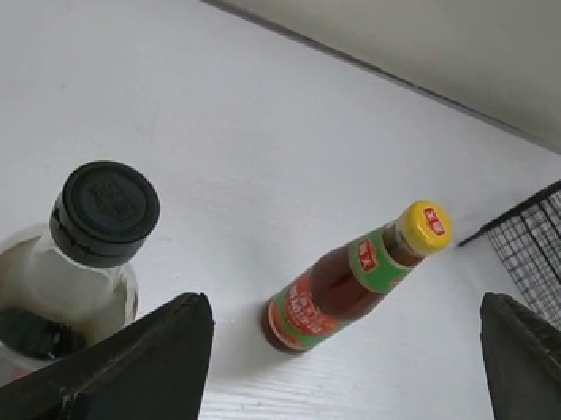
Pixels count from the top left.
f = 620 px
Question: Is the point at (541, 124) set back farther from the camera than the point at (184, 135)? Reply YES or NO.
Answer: YES

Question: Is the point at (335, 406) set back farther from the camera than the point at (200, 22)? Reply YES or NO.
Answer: NO

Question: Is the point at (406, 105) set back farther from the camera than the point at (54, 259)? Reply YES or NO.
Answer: YES

